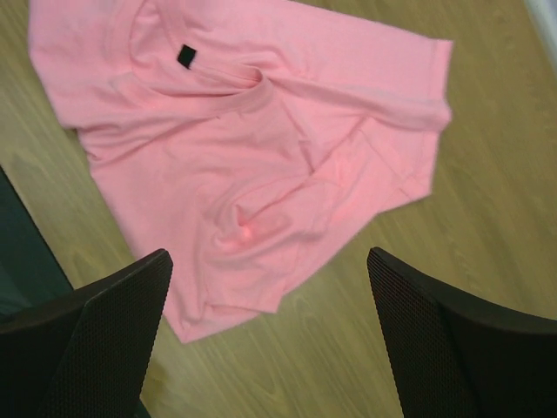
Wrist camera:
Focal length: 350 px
Prompt: How far is the surface at (52, 204) from me, looking through this camera? Give it in cm.
Response: approx. 33.0cm

Prompt: Judging by depth only, is the surface at (160, 168) nearer to the viewer than the surface at (379, 234)?
Response: yes

Prompt: If I'm looking through this camera, how far away is the surface at (91, 152)? Give it in cm.
Response: approx. 33.7cm

Prompt: Camera distance of the surface at (322, 305)? Give it in cm.
Response: approx. 39.1cm

